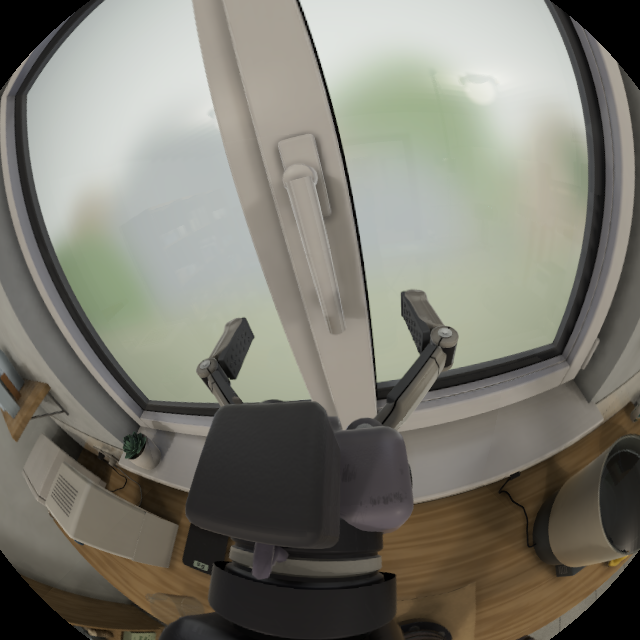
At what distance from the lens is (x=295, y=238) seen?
19.4 cm

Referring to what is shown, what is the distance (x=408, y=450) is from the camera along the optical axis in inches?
14.70

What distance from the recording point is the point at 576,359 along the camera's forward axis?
26.7 centimetres

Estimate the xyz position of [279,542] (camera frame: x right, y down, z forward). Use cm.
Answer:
(-0.5, 2.9, 2.1)

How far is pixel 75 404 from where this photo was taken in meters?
0.359

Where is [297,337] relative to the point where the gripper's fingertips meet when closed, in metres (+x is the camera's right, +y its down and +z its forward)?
(-0.028, 0.023, 0.155)

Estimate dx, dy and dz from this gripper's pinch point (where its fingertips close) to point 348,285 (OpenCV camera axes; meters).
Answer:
(0.025, -0.030, 0.088)

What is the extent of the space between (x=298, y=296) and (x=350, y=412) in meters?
0.196

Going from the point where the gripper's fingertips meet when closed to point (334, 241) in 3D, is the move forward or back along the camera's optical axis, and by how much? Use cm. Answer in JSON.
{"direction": "forward", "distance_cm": 6.5}

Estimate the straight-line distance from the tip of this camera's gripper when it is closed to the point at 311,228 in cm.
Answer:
5.7

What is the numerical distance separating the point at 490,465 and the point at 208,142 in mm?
656

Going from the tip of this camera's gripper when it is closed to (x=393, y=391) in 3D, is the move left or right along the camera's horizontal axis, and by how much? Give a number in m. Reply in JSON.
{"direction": "right", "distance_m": 0.022}

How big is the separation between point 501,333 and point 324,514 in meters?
0.470

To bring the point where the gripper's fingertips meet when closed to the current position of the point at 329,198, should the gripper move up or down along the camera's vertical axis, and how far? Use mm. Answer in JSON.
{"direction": "up", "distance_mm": 96}

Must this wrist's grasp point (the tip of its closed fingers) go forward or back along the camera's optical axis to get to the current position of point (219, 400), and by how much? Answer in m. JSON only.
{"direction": "back", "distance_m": 0.042}

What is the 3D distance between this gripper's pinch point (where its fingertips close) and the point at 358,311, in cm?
11.1

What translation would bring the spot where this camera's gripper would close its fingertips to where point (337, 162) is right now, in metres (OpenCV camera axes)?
(0.012, -0.121, 0.026)

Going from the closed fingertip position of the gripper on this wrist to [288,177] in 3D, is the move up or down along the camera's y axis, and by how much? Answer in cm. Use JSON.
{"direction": "up", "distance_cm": 8.6}

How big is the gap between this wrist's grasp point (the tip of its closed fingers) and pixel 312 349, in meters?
0.170

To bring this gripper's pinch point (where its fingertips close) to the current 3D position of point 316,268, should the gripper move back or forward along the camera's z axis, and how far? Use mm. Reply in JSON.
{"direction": "forward", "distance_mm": 27}
